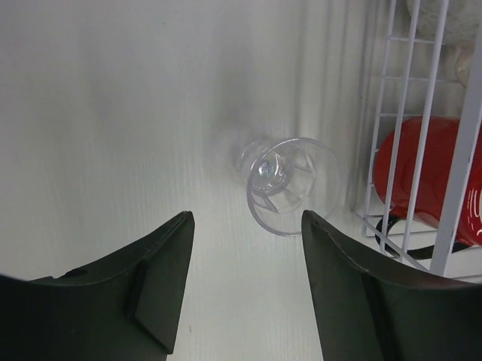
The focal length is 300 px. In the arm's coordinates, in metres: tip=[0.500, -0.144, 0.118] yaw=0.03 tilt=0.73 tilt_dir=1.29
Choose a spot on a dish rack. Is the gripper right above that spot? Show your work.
Dish rack: pixel (409, 43)
Going straight down, the gripper lands at: (217, 183)
Gap right in the image ≈ 0.123 m
Gap up in the image ≈ 0.102 m
Image right, in the arm's axes = (cos(yaw), sin(yaw)) = (cos(0.03), sin(0.03)) = (1.000, 0.030)
Image up, in the arm's axes = (-sin(yaw), cos(yaw)) = (-0.030, 1.000)
Move = gap right × image right + gap up × image up = 0.123 × (1.000, 0.030) + 0.102 × (-0.030, 1.000) = (0.120, 0.106) m
Target = tip + move = (0.500, -0.144) + (0.120, 0.106) = (0.620, -0.038) m
Length of the move = √(0.120² + 0.106²) = 0.160 m
Lined up (within 0.02 m)? 0.160 ≥ 0.02, so no
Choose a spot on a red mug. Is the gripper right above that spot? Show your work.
Red mug: pixel (442, 128)
Going straight down, the gripper lands at: (217, 183)
Gap right in the image ≈ 0.148 m
Gap up in the image ≈ 0.046 m
Image right, in the arm's axes = (cos(yaw), sin(yaw)) = (cos(0.03), sin(0.03)) = (1.000, 0.030)
Image up, in the arm's axes = (-sin(yaw), cos(yaw)) = (-0.030, 1.000)
Move = gap right × image right + gap up × image up = 0.148 × (1.000, 0.030) + 0.046 × (-0.030, 1.000) = (0.147, 0.050) m
Target = tip + move = (0.500, -0.144) + (0.147, 0.050) = (0.647, -0.094) m
Length of the move = √(0.147² + 0.050²) = 0.155 m
Lined up (within 0.02 m)? 0.155 ≥ 0.02, so no
